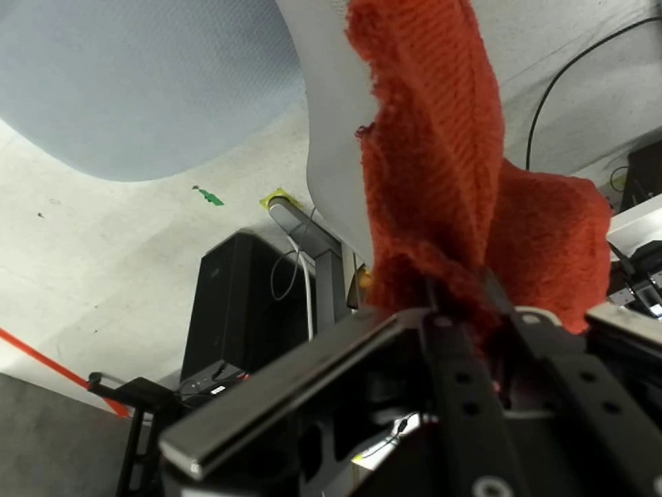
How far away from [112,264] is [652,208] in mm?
1405

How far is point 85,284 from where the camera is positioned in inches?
63.10

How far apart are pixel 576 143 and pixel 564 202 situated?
1.285 meters

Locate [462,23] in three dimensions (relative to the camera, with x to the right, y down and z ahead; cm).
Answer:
(4.0, -6.9, 15.2)

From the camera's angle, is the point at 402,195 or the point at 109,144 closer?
the point at 402,195

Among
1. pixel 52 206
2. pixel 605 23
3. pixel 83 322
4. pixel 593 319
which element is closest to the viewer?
pixel 593 319

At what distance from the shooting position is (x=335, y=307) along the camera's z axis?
4.198ft

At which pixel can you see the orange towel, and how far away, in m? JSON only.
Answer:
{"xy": [437, 138], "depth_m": 0.146}

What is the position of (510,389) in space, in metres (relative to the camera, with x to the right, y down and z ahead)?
(0.045, 0.036, 0.125)

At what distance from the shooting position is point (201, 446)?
0.084m

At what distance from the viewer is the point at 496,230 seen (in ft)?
0.552

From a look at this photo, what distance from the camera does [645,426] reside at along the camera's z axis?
7.7cm

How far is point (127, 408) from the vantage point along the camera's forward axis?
2.080 meters

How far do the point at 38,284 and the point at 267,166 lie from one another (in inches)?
32.38

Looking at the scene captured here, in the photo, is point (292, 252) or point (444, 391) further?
point (292, 252)

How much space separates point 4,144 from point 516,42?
47.07 inches

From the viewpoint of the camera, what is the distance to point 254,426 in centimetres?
8.9

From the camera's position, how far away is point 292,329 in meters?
1.374
